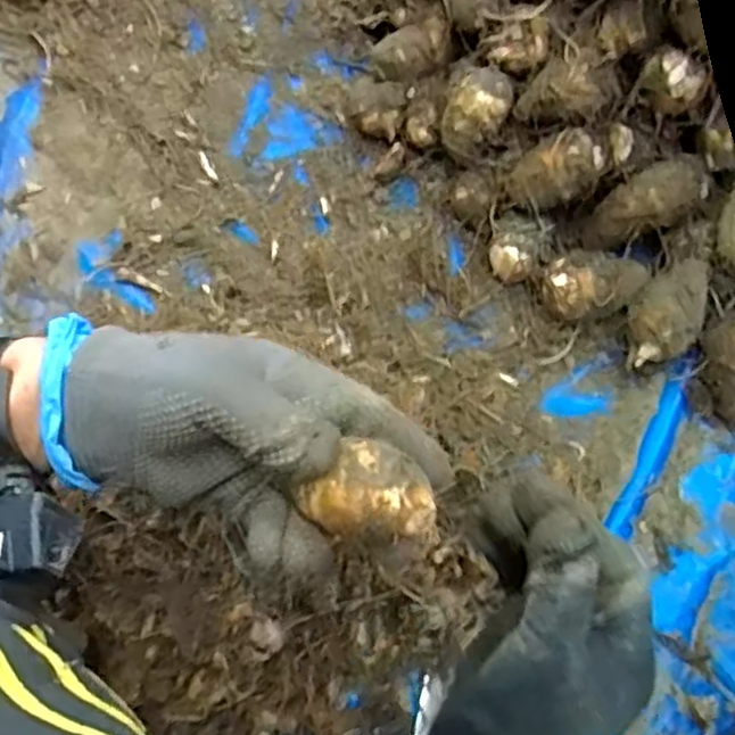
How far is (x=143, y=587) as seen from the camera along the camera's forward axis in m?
0.414

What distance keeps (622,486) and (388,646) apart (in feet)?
0.569

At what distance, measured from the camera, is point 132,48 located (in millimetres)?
592

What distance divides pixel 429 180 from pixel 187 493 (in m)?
0.326

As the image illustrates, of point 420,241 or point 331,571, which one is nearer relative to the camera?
point 331,571

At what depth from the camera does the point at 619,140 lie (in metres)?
0.490

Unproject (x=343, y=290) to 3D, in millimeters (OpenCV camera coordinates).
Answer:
(-16, -50, 506)

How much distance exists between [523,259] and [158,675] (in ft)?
1.076

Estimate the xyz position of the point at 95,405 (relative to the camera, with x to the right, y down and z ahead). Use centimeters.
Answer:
(-10.5, 1.5, 29.9)

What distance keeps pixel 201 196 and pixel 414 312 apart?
17.0 cm

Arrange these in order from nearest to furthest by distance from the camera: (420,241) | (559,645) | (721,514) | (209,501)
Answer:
(559,645), (209,501), (721,514), (420,241)

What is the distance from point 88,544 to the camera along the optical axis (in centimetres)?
42.1

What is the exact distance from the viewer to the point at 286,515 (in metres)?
0.308

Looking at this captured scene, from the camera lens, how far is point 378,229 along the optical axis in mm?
536

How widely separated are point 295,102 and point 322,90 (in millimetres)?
24

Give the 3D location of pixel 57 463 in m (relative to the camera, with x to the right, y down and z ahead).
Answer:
(-0.123, 0.038, 0.306)

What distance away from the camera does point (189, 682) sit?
414mm

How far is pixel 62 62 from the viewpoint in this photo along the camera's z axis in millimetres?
580

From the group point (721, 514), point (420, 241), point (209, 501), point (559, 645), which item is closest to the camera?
point (559, 645)

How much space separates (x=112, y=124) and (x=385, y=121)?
19.6 centimetres

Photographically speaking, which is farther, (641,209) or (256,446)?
(641,209)

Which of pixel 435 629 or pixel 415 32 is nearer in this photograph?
pixel 435 629

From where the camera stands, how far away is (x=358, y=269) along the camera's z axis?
1.692ft
